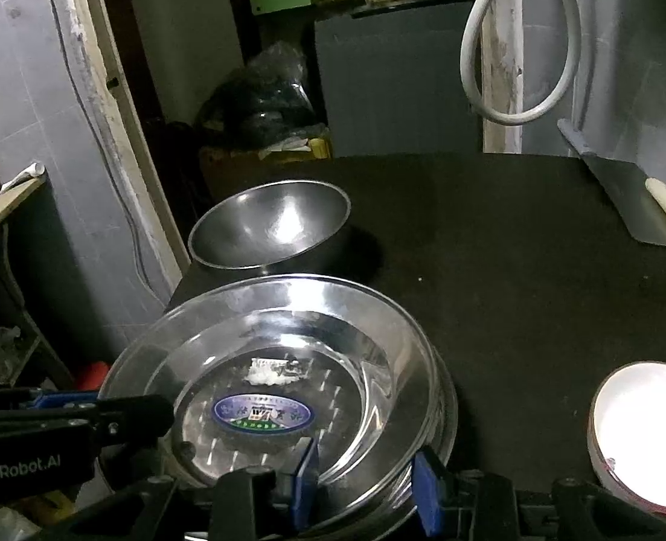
> What is the depth value of pixel (421, 142) in inches? Tell me briefly.
Roughly 46.4 inches.
> What is the depth value of pixel (345, 348) in inches? Tell me briefly.
Roughly 8.4 inches.
> What is the depth value of pixel (370, 83) in inches? Tell me briefly.
Roughly 43.0 inches.
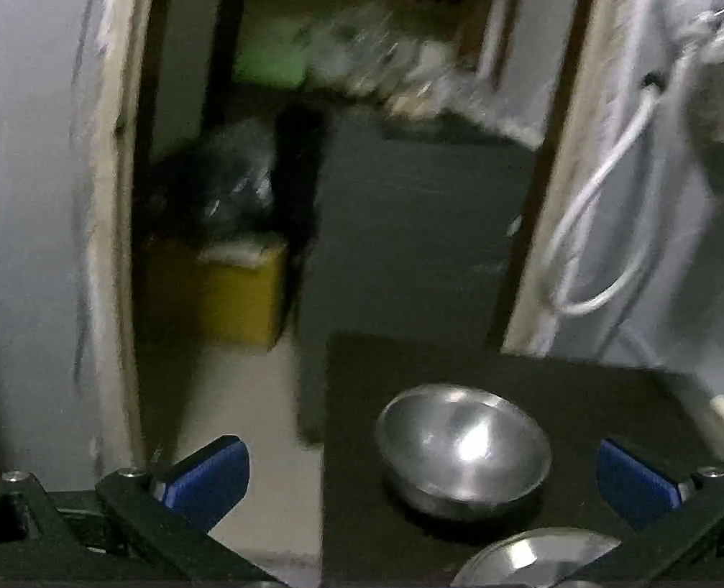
> What is the depth value of pixel (152, 338) in inches? Tell me briefly.
Roughly 71.4 inches.
> What is the depth value of pixel (301, 557) in inches? Tell me briefly.
Roughly 45.1 inches.
> What is the depth value of pixel (575, 470) in inches? Tell me briefly.
Roughly 17.2 inches.
